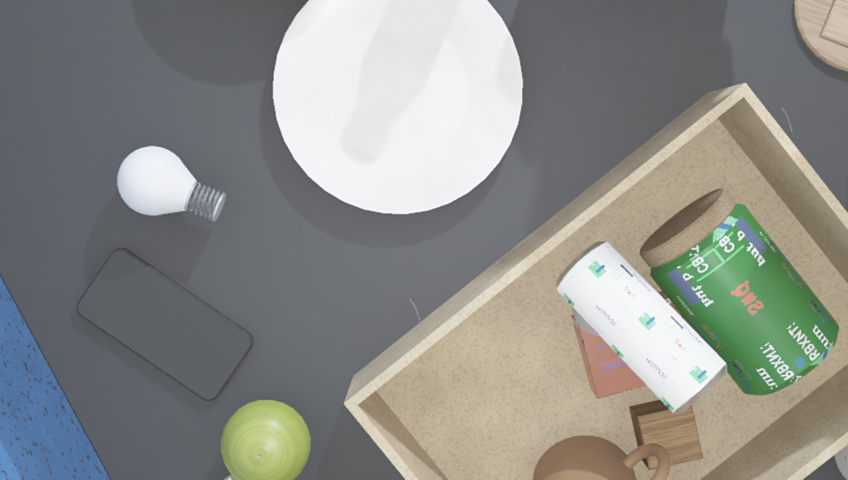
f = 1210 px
measured depth of the block near 666,432: 38.5 inches
estimated depth of the bulb near 164,185: 37.9 inches
camera range to the can near 640,326: 34.5 inches
the jar near 740,293 distance from viewpoint: 35.2 inches
the spot at 348,163 depth value: 39.5 inches
